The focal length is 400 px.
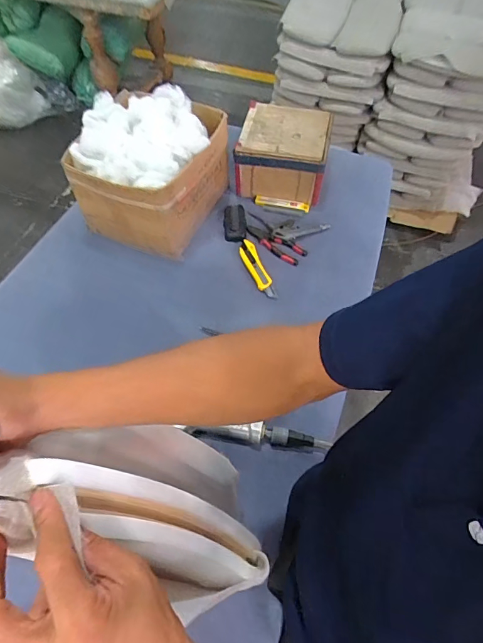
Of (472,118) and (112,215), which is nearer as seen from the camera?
(112,215)

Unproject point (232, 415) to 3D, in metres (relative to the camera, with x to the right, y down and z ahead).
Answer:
(-0.008, 0.082, 0.349)

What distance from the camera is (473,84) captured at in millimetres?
1357

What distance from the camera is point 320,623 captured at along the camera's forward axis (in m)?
0.431

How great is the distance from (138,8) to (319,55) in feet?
3.350

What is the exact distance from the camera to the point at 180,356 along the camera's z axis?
0.333 m

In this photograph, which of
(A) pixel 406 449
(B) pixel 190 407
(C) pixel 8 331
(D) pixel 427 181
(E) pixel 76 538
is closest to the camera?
(E) pixel 76 538

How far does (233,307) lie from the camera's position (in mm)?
839

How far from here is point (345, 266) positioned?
3.048 ft

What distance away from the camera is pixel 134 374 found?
314mm

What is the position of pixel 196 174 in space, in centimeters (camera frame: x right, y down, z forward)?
(-9.4, -30.3, 82.7)

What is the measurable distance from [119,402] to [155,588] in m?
0.126

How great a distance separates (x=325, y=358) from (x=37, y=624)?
0.834 ft

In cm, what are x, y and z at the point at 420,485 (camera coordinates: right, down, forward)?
(11.8, 10.8, 26.5)

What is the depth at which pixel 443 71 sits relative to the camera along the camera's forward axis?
134.2 cm

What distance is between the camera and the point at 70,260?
870 mm

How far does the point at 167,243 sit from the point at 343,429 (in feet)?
1.698

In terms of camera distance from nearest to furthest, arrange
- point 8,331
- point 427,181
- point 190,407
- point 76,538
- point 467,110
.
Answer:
point 76,538 < point 190,407 < point 8,331 < point 467,110 < point 427,181

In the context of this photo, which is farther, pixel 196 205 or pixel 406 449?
pixel 196 205

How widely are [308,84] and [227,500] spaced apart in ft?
5.270

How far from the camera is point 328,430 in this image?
67.4cm

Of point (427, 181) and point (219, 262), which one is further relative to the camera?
point (427, 181)

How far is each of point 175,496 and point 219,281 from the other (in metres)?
0.558
